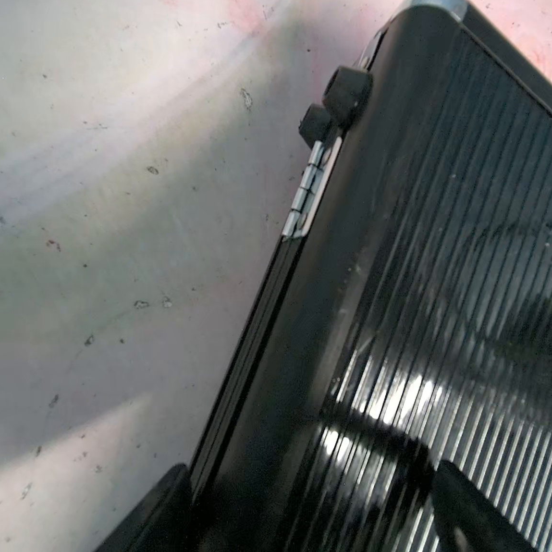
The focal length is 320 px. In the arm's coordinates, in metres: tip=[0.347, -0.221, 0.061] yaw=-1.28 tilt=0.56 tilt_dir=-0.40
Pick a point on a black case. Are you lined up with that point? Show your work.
Black case: at (389, 399)
Going straight down, the gripper lands at: (316, 454)
Error right in the image ≈ 0.015 m
Error up in the image ≈ 0.018 m
Image right, in the arm's axes = (cos(yaw), sin(yaw)) = (cos(-1.28), sin(-1.28)) = (0.287, -0.958)
Image up, in the arm's axes = (-sin(yaw), cos(yaw)) = (0.958, 0.287)
Move = error right × image right + error up × image up = 0.015 × (0.287, -0.958) + 0.018 × (0.958, 0.287) = (0.022, -0.009) m
New position = tip + move = (0.347, -0.221) + (0.022, -0.009) = (0.369, -0.230) m
Length of the move = √(0.022² + (-0.009)²) = 0.024 m
Lined up (within 0.02 m)? 0.024 ≥ 0.02, so no
